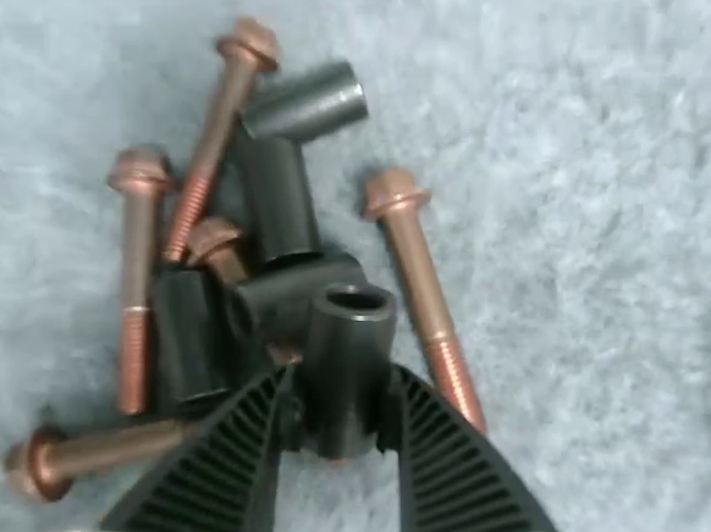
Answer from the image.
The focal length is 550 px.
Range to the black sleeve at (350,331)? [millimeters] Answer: 112 mm.
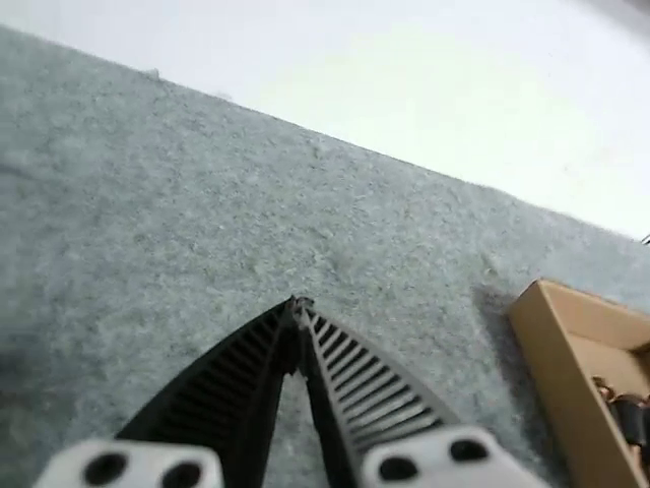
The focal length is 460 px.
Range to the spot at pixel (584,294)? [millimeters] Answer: 353 mm.
